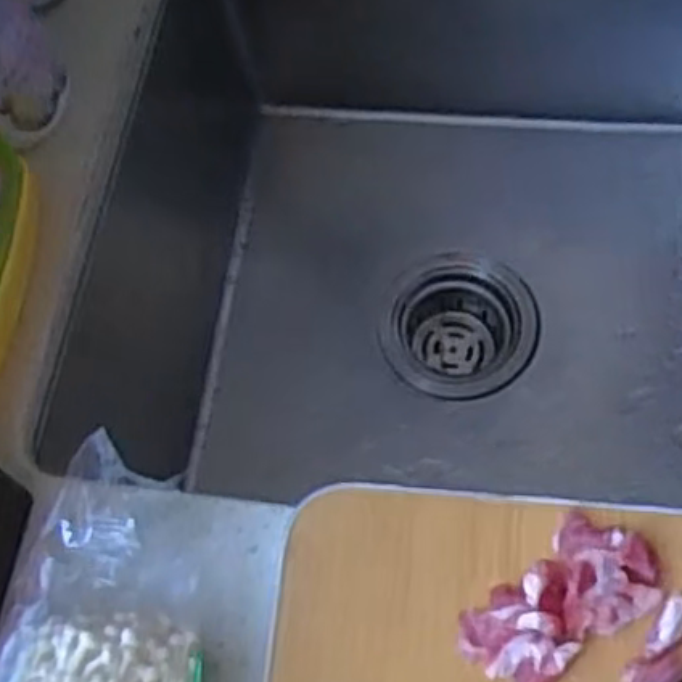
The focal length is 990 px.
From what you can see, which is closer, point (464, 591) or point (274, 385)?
point (464, 591)

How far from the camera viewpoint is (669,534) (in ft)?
1.295

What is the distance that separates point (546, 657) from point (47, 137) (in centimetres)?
34.4

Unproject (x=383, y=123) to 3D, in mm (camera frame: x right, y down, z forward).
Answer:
(33, -169, 757)

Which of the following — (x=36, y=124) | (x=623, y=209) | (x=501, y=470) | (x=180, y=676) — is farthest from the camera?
(x=623, y=209)

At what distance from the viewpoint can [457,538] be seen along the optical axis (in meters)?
0.403

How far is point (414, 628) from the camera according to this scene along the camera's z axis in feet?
1.290

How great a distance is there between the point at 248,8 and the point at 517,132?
0.227 metres

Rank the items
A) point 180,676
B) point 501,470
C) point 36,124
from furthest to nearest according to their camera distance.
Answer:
point 501,470 → point 36,124 → point 180,676

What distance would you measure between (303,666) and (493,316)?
386 mm

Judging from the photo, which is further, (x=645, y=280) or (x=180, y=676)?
(x=645, y=280)

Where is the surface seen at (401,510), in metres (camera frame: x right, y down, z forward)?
(0.024, 0.067, 0.406)

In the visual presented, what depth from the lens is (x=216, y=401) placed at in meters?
0.683

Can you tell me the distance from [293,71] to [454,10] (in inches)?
4.92

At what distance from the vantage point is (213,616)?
41.4cm

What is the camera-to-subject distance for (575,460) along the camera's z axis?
640mm

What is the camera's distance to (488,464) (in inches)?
25.29

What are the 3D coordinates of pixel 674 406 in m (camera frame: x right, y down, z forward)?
(0.216, 0.041, 0.651)

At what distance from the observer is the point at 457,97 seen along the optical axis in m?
0.727

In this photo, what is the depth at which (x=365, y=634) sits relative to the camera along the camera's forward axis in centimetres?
39.2

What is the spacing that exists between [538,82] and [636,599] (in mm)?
433

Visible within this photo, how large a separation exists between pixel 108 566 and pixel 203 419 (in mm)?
281

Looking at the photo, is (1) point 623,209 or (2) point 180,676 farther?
(1) point 623,209
